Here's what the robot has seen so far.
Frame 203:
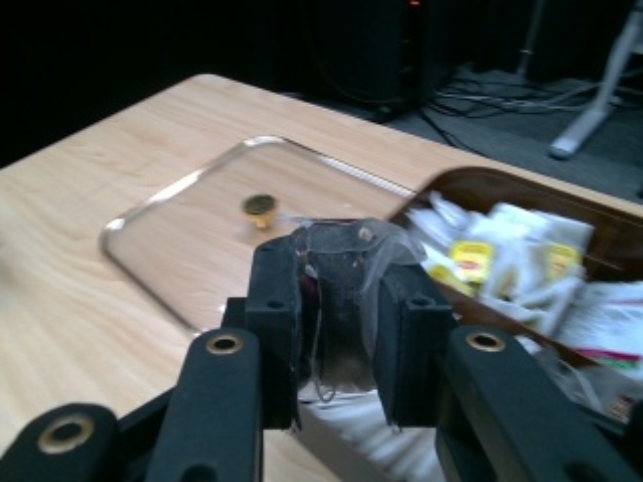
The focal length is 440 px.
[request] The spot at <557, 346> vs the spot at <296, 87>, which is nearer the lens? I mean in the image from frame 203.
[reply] The spot at <557, 346>
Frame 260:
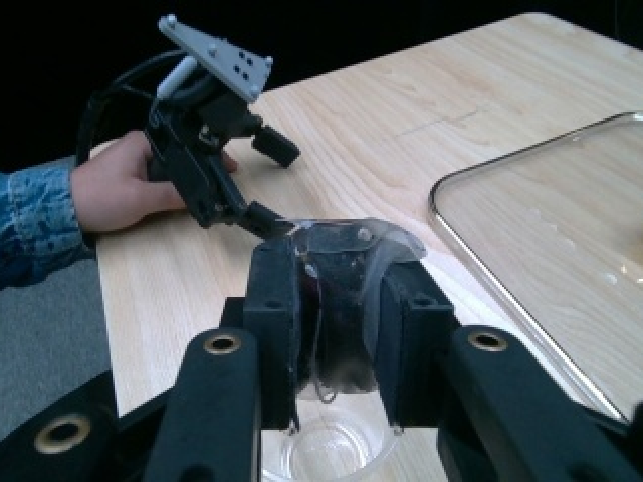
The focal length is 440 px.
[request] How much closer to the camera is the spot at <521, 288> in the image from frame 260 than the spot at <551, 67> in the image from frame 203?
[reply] 163.3 cm
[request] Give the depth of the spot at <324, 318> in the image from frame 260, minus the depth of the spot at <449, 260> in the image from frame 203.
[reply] -22.2 cm
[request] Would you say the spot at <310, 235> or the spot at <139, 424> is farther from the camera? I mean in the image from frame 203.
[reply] The spot at <310, 235>
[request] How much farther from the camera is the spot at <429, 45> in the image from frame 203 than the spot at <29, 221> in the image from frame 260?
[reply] 133.0 cm
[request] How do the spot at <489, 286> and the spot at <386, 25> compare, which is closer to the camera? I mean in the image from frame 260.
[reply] The spot at <489, 286>
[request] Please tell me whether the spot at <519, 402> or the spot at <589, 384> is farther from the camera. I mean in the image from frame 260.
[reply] The spot at <589, 384>
